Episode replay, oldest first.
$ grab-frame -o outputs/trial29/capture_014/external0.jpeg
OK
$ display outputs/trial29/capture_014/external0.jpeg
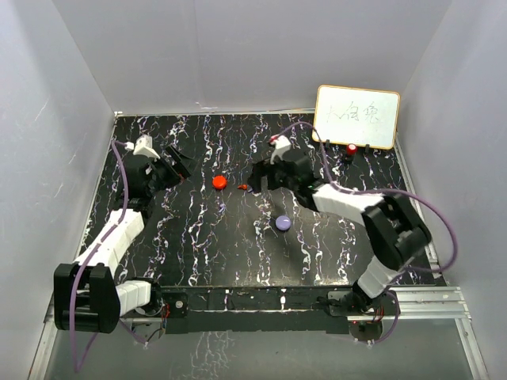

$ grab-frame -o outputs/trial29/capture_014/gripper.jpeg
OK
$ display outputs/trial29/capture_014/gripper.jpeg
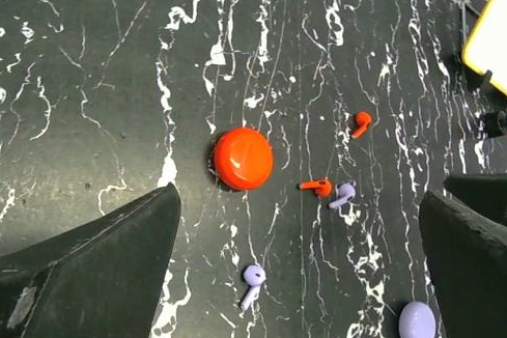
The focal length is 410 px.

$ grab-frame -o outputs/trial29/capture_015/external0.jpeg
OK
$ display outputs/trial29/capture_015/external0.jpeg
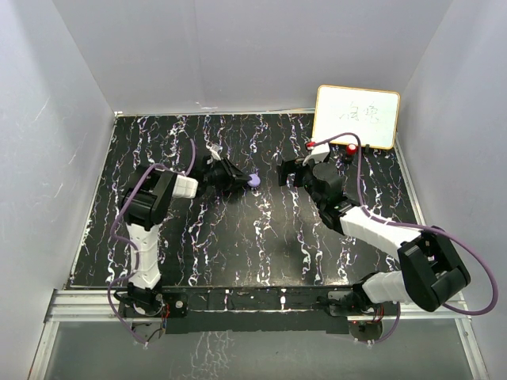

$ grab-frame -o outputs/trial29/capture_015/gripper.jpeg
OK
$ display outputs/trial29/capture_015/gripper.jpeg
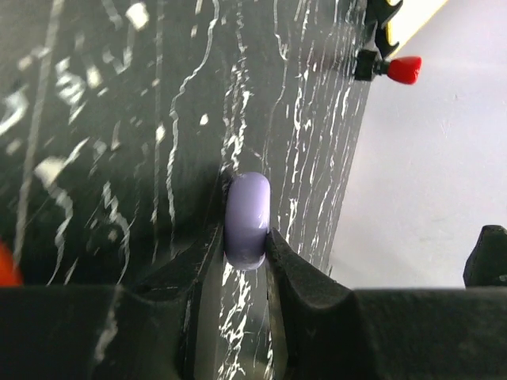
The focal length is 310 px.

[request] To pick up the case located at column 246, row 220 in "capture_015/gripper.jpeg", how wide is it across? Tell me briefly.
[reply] The case located at column 246, row 220 in "capture_015/gripper.jpeg": about 1.9 cm.
